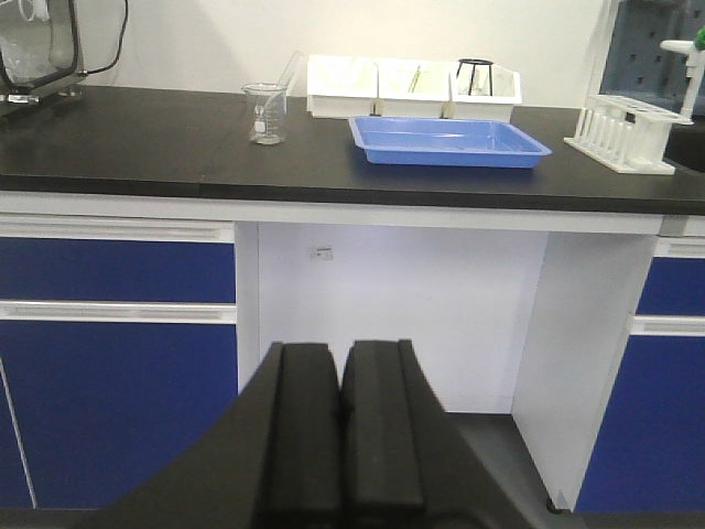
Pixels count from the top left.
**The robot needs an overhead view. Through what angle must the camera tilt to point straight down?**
63°

